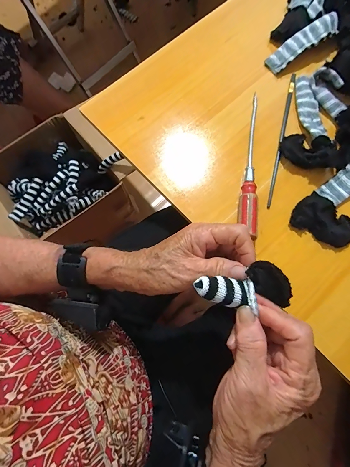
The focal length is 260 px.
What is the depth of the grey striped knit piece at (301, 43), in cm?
41.1
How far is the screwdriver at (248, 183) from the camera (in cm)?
36.6
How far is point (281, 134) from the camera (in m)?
0.381
